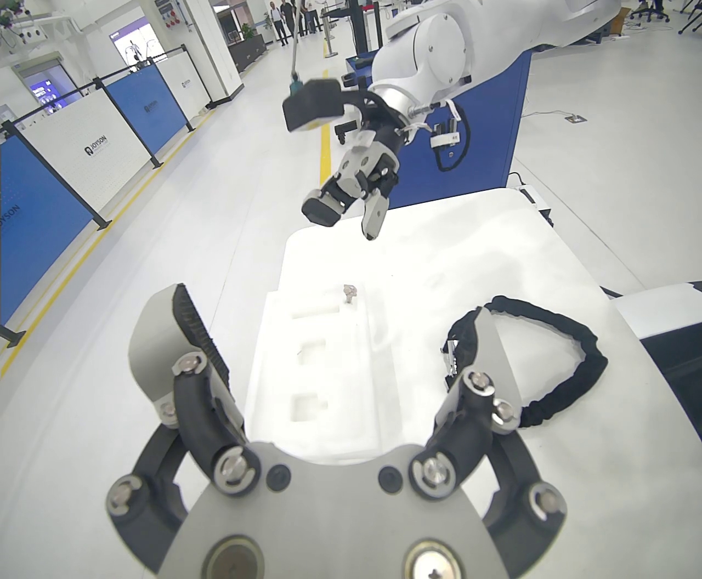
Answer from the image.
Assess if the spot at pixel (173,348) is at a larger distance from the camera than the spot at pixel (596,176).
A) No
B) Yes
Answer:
A
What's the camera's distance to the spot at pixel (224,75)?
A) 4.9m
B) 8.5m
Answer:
A
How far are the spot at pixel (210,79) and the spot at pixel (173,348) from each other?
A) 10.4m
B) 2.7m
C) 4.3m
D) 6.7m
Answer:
D
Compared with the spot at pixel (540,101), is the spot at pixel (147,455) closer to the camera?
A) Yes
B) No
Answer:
A
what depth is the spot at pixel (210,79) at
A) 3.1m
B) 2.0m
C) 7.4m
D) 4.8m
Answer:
D
